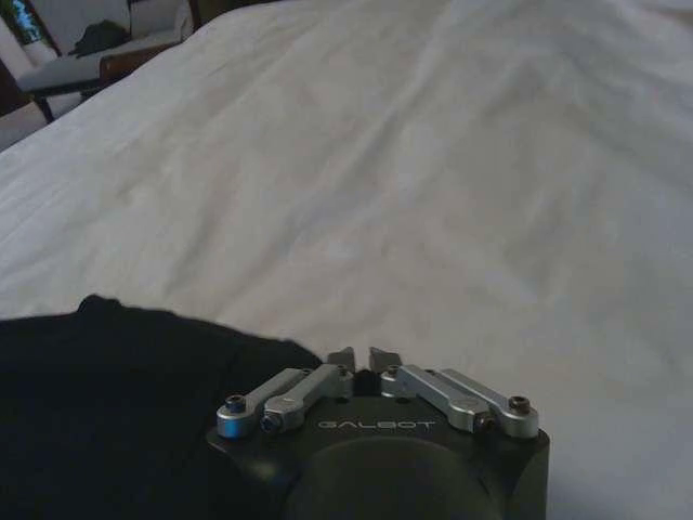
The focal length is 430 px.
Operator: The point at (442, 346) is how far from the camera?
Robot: Approx. 24.1 cm.
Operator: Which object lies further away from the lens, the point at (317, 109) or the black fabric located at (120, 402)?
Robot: The point at (317, 109).
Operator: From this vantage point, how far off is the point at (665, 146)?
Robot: Approx. 32.5 cm.
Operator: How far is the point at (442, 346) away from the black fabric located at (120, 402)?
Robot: Approx. 19.7 cm.
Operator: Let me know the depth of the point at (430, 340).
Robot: Approx. 24.6 cm.
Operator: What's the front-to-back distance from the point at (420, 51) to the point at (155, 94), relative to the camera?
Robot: Approx. 15.7 cm.
